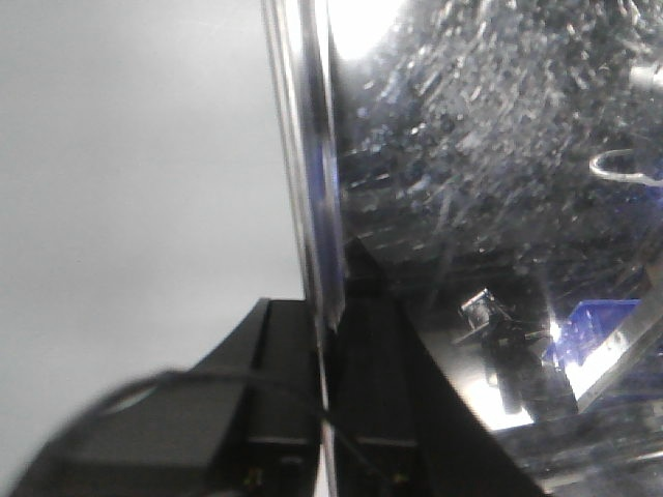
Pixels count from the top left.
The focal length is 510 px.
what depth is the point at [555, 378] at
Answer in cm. 18.0 centimeters
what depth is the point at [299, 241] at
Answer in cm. 21.8 centimeters
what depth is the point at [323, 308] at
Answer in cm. 10.7 centimeters
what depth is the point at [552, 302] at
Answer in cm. 16.5 centimeters
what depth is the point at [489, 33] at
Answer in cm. 13.0 centimeters
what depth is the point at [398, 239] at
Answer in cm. 15.3 centimeters
